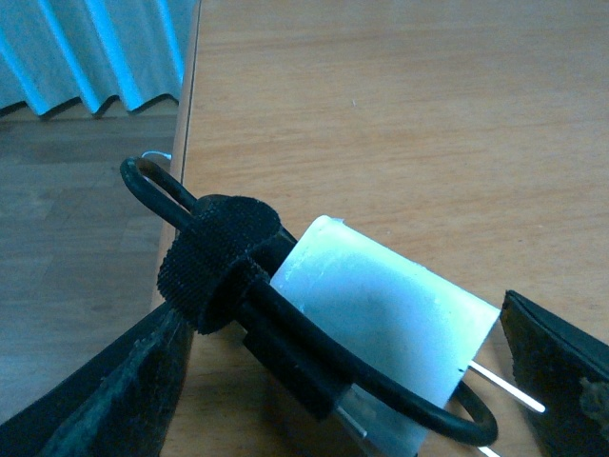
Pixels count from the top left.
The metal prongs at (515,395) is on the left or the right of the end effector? right
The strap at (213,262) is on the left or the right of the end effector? left
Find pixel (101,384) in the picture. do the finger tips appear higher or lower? higher
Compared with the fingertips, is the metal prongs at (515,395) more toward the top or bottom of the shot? bottom
